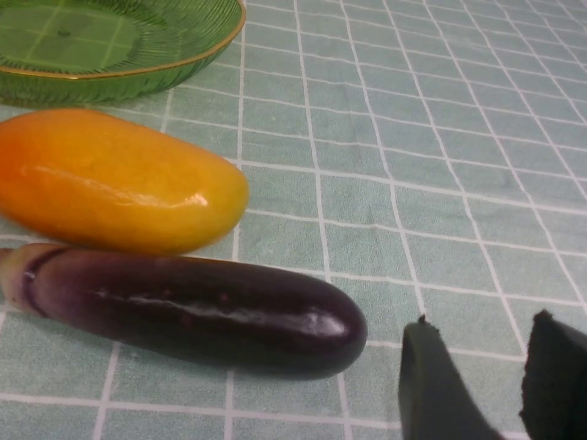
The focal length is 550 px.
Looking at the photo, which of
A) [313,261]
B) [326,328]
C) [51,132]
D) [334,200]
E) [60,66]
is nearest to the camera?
[326,328]

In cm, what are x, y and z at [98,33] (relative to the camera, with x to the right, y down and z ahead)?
(-14.3, -13.7, 40.5)

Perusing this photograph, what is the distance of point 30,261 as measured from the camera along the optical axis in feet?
0.692

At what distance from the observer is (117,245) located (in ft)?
0.763

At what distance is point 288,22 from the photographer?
48.9cm

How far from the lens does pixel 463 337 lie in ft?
0.879

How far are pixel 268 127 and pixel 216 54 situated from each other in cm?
5.6

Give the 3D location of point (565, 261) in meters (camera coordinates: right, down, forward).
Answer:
(0.156, 0.024, 0.326)

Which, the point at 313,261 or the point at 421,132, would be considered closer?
the point at 313,261

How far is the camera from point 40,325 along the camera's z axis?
22.4 cm

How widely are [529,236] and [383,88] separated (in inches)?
6.49

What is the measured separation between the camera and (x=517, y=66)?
20.25 inches

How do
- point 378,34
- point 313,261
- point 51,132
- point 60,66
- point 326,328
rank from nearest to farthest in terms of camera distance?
1. point 326,328
2. point 51,132
3. point 313,261
4. point 60,66
5. point 378,34

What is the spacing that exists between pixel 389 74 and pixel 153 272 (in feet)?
1.031

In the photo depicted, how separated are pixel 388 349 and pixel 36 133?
180 millimetres

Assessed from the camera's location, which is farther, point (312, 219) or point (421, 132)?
point (421, 132)

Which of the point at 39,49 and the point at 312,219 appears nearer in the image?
the point at 312,219

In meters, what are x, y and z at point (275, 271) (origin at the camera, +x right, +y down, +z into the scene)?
(-0.007, 0.021, 0.222)

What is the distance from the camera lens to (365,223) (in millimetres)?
314

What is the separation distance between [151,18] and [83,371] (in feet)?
1.026

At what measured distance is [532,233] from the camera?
34.0 centimetres

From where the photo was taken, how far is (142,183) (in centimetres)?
22.7

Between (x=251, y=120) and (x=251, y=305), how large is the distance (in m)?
0.193
